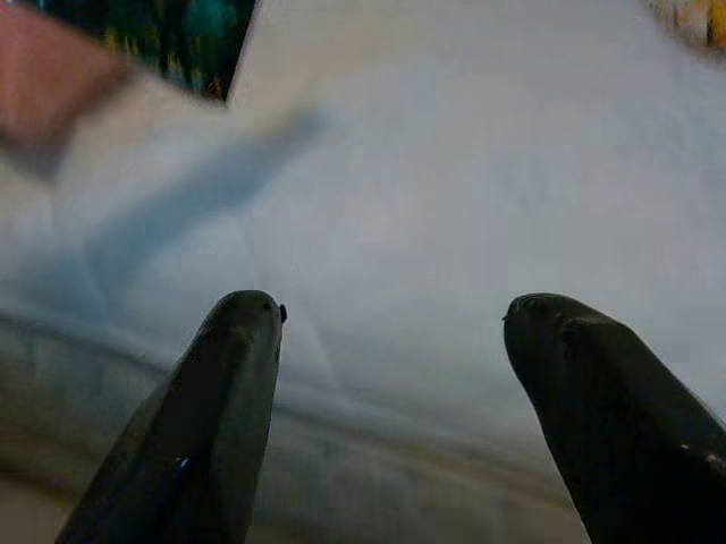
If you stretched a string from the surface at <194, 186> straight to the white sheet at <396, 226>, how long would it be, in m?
0.162 metres

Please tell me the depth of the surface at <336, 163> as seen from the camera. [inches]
15.0 inches

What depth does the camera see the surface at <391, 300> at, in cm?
30.5 centimetres

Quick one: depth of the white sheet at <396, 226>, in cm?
33.6 centimetres

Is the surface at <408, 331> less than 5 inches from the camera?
no

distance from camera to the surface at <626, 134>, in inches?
17.1 inches

